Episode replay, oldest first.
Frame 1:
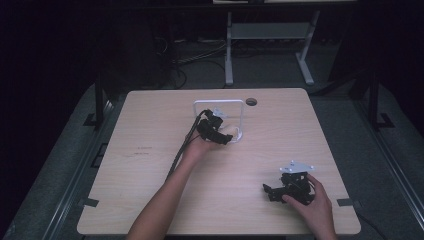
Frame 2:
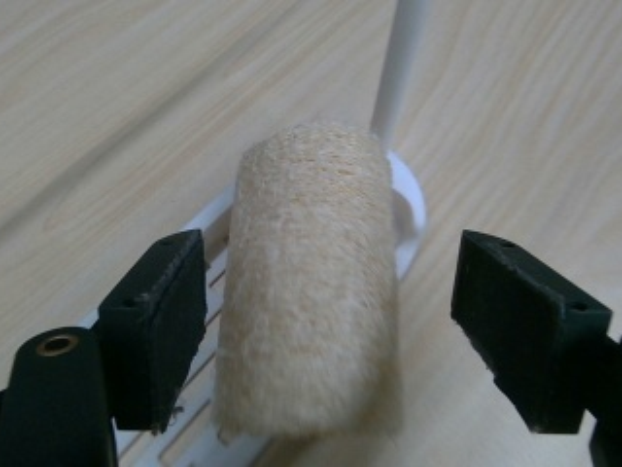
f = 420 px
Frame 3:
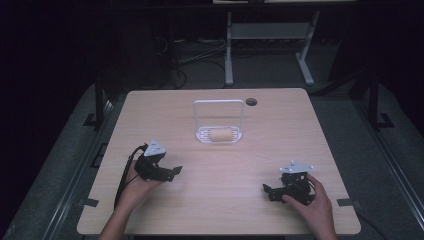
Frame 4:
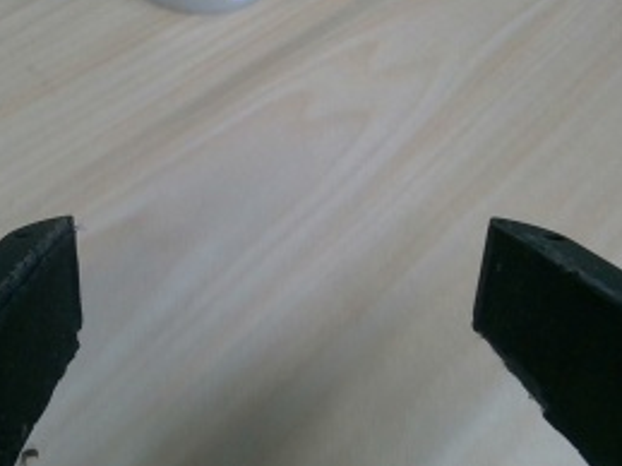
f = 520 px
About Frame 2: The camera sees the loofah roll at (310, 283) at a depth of 4 inches.
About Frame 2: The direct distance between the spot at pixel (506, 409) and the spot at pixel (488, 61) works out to 6 inches.
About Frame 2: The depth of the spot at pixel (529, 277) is 3 inches.
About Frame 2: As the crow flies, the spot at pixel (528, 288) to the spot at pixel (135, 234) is 5 inches.
